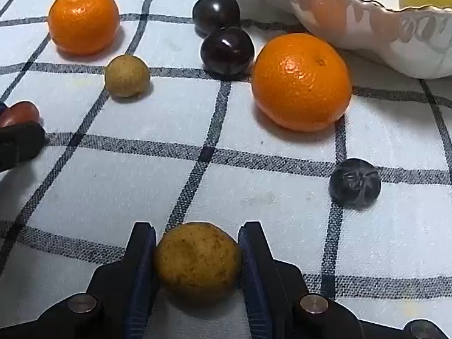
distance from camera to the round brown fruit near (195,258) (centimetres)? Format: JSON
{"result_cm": 10.2}

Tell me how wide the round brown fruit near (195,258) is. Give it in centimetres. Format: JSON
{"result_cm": 2.6}

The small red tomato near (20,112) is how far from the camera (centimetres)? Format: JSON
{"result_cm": 16.9}

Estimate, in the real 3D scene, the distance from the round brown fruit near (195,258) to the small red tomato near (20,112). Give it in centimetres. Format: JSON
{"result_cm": 11.8}

